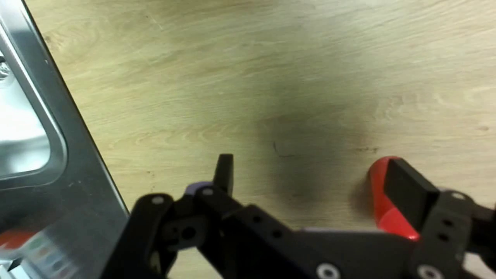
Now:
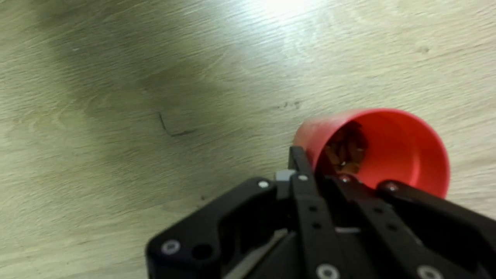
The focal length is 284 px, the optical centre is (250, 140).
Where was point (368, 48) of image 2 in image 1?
[441, 121]
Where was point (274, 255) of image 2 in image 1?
on the gripper
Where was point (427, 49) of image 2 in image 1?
[487, 128]
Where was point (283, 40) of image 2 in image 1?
[376, 107]
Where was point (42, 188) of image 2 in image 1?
[186, 173]
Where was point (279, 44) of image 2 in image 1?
[372, 110]
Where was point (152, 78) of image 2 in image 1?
[272, 119]
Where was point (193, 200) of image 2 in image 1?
[286, 195]
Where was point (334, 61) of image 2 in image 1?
[411, 126]
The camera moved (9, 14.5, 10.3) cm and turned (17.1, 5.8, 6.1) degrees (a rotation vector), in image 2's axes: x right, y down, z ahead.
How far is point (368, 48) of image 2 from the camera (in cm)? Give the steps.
Same point in image 1: (441, 121)
Lens distortion: small
Without the rotation = (441, 121) rotated by (-17.1, -5.8, -6.1) degrees = (406, 187)
Disparity in y = 187 - 48 = 139 px
Pixels from centre = 187 - 140 = 47 px
Depth = (focal length * move down - pixels from centre * move ahead) / disparity = (284 * 14.5 - 47 * 10.3) / 139 = (4118 - 484.1) / 139 = 3633.9 / 139 = 26.1 cm
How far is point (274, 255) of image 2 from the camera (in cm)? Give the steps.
Same point in image 1: it moves with the camera, so can't triangulate
Depth by eye ≈ 8.6 cm
